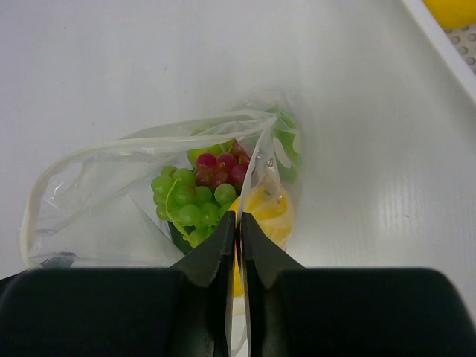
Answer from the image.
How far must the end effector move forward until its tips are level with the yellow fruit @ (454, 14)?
Looks like 6.2 in.
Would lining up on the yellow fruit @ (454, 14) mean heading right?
Yes.
